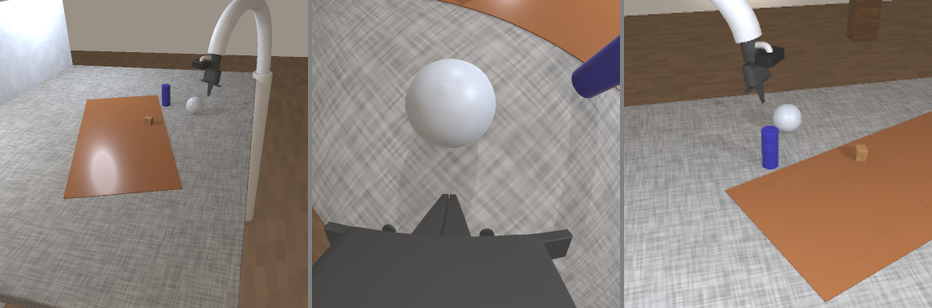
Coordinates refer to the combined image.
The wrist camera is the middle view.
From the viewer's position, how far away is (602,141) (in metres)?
0.161

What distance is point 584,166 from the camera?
0.162 m

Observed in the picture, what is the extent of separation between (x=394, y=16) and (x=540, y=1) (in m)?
0.182

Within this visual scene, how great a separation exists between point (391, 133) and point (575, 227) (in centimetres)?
21.6

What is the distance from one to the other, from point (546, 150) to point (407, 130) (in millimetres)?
134

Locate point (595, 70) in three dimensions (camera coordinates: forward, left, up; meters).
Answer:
(0.117, -0.111, 0.071)

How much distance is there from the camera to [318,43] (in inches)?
6.69

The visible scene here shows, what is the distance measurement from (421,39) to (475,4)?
7.7 cm

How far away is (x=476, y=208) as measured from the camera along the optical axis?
0.544ft

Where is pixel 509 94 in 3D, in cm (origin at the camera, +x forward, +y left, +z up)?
(16.3, -4.1, 5.6)

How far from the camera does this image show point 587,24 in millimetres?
157

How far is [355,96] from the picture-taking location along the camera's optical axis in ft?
0.552

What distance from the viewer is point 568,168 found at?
0.533ft

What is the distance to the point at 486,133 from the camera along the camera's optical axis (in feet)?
0.540
